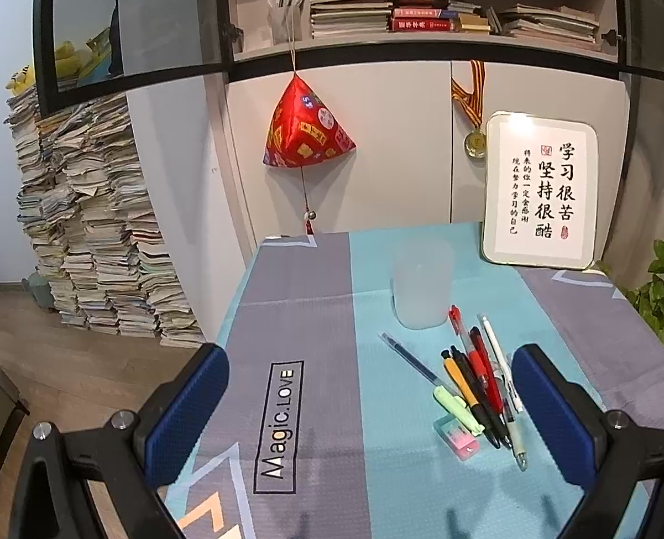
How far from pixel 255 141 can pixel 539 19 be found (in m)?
0.83

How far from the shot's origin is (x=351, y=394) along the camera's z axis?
1.108 ft

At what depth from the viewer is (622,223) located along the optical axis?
778 millimetres

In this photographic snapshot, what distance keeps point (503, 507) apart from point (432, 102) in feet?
2.44

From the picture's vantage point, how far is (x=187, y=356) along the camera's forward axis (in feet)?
3.71

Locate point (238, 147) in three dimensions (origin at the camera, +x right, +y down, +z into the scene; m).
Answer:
(-0.234, -0.291, 0.765)

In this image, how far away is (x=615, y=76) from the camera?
55.2 centimetres

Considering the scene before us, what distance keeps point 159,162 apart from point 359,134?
494 mm

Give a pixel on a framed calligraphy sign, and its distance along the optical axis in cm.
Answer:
(542,190), 43.9 cm

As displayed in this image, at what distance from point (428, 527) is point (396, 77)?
0.77 meters

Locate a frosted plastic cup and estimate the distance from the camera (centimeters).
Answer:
(423, 290), 36.9 centimeters

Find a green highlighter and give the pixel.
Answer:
[456, 406]

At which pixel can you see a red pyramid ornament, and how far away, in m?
(307, 132), 0.605 m

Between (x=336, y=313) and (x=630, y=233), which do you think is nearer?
(x=336, y=313)

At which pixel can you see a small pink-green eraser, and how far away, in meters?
[459,438], 0.261 meters

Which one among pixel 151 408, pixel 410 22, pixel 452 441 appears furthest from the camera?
pixel 410 22

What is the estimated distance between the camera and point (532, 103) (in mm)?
631

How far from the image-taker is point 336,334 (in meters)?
0.41

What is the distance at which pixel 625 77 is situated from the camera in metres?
0.54

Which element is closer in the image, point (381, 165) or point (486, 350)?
point (486, 350)

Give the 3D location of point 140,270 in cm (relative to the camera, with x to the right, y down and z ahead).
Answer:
(-67.2, 1.1, 104.7)

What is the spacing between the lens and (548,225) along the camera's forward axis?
0.44 metres
